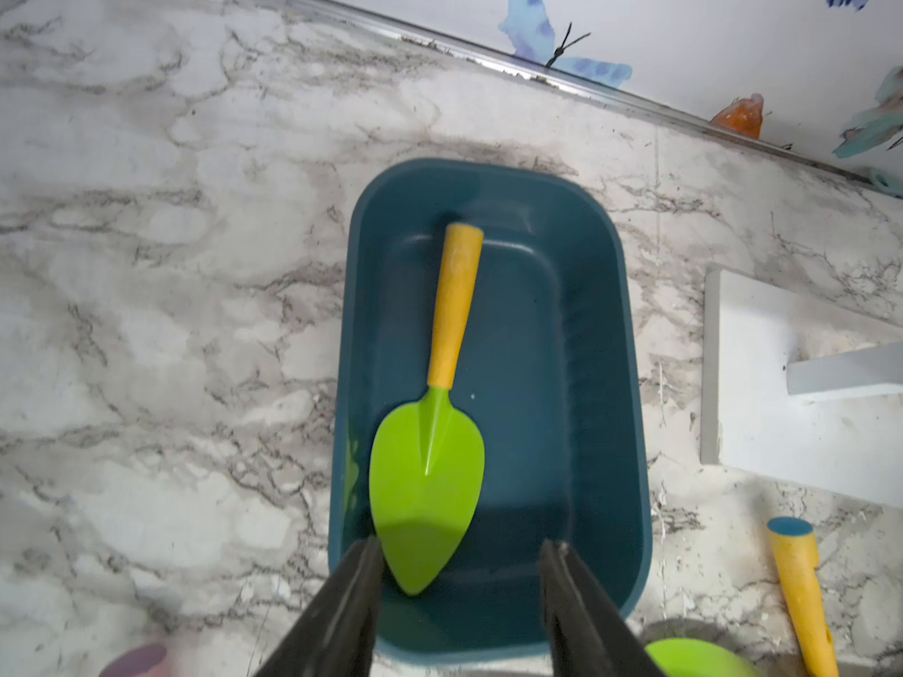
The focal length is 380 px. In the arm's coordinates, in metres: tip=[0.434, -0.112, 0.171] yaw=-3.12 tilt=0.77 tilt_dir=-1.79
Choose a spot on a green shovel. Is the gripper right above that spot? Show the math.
Green shovel: at (426, 470)
Where the gripper would land: (407, 502)
Gap right in the picture: about 0.011 m
Gap up in the picture: about 0.017 m
Picture right, in the arm's axes = (cos(yaw), sin(yaw)) = (cos(-3.12), sin(-3.12)) = (-1.000, -0.022)
Picture up, in the arm's axes = (-sin(yaw), cos(yaw)) = (0.022, -1.000)
Move = gap right * picture right + gap up * picture up = 0.011 * (-1.000, -0.022) + 0.017 * (0.022, -1.000) = (-0.011, -0.017) m
Goal = tip + move = (0.434, -0.112) + (-0.011, -0.017) = (0.423, -0.129) m
Length of the move = sqrt((-0.011)^2 + (-0.017)^2) = 0.02025 m
Lined up (within 0.02 m)? 0.02025 >= 0.02, so no
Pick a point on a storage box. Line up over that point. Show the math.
Storage box: at (558, 382)
Where the gripper would land: (407, 502)
Gap right in the picture: about 0.107 m
Gap up in the picture: about 0.074 m
Picture right, in the arm's axes = (cos(yaw), sin(yaw)) = (cos(-3.12), sin(-3.12)) = (-1.000, -0.022)
Picture up, in the arm's axes = (-sin(yaw), cos(yaw)) = (0.022, -1.000)
Move = gap right * picture right + gap up * picture up = 0.107 * (-1.000, -0.022) + 0.074 * (0.022, -1.000) = (-0.105, -0.076) m
Goal = tip + move = (0.434, -0.112) + (-0.105, -0.076) = (0.329, -0.188) m
Length of the move = sqrt((-0.105)^2 + (-0.076)^2) = 0.130 m
Lined up before the move (within 0.02 m)? 0.130 >= 0.02, so no
